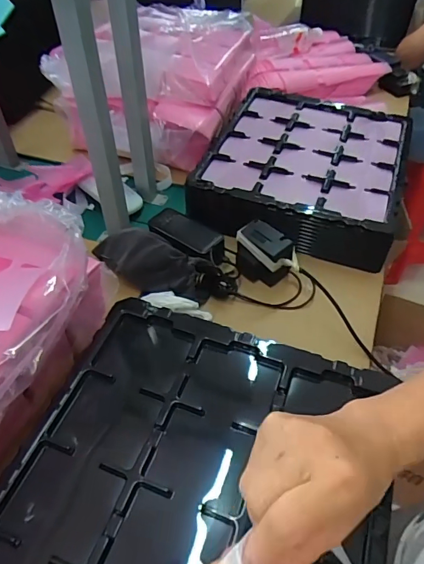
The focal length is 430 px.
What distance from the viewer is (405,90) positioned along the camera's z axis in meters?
1.04

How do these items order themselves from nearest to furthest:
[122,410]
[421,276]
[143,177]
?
[122,410] < [143,177] < [421,276]

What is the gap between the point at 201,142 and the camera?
77.5 centimetres

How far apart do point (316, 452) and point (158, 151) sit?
69.1 centimetres

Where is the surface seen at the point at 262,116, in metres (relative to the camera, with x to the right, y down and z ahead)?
(0.101, -0.331, 0.845)

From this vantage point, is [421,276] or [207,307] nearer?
[207,307]

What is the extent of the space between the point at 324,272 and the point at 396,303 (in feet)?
1.11

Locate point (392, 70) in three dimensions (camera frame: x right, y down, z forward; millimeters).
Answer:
(445, -522, 1043)

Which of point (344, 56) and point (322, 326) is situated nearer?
point (322, 326)

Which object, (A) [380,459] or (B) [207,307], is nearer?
(A) [380,459]

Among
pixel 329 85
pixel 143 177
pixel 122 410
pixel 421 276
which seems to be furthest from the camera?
pixel 421 276

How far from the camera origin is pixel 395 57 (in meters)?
1.06

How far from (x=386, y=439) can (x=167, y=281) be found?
1.331 ft

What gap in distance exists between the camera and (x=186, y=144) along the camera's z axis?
78.7 centimetres

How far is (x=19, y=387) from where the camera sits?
1.346 feet

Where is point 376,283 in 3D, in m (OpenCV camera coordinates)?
(0.252, 0.003, 0.659)

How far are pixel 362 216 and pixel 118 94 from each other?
47.1 cm

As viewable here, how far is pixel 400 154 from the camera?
0.74m

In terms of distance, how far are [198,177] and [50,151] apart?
39.0 cm

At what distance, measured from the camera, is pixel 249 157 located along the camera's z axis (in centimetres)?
75.1

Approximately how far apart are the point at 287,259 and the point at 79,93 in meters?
0.36

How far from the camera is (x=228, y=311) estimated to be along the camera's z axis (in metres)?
0.64

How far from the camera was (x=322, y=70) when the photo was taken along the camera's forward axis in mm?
1025
